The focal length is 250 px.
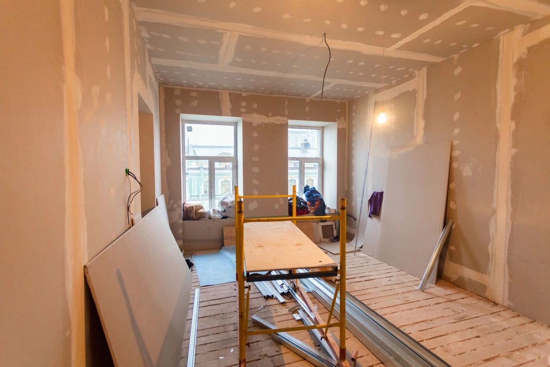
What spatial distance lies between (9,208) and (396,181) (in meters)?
3.79

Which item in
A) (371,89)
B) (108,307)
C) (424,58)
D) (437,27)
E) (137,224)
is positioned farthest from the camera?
(371,89)

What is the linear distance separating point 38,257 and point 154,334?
1.03 metres

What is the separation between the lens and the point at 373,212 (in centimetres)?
393

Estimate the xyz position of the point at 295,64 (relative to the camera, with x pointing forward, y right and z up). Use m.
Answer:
(3.05, 0.25, 1.48)

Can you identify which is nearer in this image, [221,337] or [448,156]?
[221,337]

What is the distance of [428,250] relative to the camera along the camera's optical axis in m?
2.98

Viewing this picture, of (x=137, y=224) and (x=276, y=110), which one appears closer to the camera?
(x=137, y=224)

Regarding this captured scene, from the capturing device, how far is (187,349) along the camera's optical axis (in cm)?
190

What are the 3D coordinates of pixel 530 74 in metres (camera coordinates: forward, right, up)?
(2.20, 2.29, 0.97)

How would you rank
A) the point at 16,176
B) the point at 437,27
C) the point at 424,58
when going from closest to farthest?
the point at 16,176
the point at 437,27
the point at 424,58

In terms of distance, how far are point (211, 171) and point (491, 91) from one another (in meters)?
4.03

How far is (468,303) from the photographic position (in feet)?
8.21

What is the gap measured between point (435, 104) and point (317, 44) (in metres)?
1.70

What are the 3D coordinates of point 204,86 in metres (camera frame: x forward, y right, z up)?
(3.85, -1.11, 1.52)

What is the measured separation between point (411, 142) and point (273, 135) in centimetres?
217

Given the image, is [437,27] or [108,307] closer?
[108,307]

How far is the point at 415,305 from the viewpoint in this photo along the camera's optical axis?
2469mm

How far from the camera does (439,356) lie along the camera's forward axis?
1781 mm

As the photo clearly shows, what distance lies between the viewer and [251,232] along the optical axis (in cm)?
222

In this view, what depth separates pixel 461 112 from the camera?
2789 mm

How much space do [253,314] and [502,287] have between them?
2.46 metres

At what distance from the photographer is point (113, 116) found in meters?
1.55
